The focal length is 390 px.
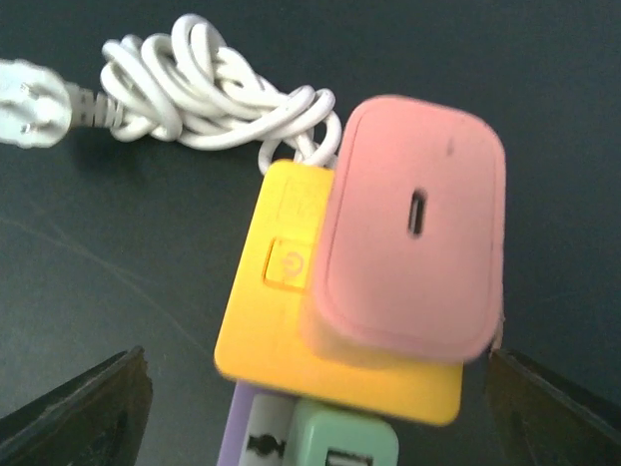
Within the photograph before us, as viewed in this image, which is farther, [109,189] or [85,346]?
[109,189]

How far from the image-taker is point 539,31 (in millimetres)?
262

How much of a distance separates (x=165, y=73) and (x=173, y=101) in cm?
1.2

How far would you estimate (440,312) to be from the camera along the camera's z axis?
56 mm

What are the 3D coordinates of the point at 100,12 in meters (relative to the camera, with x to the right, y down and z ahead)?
(-0.122, -0.128, 0.223)

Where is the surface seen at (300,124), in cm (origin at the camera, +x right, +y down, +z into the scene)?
(-0.5, -5.0, 18.1)

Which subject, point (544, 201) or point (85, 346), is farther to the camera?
point (544, 201)

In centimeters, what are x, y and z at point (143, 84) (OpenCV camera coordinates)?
(-7.3, -6.5, 16.9)

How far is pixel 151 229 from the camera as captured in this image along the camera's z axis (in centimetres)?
18.7

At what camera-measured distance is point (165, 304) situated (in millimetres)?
177

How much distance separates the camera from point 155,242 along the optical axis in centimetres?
18.5

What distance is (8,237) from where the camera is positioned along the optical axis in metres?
0.18

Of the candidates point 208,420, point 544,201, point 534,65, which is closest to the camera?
point 208,420

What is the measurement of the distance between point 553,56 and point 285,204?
9.81 inches

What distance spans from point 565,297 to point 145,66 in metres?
0.23

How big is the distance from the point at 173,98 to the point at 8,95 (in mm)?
63

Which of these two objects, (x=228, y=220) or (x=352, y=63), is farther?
(x=352, y=63)

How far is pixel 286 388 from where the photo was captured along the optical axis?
0.09 meters

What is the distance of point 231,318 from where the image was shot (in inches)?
3.65

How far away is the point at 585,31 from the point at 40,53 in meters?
0.34

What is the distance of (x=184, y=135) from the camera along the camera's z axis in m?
0.20

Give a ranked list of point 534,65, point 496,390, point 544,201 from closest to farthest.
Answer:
point 496,390 < point 544,201 < point 534,65

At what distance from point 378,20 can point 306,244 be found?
205mm
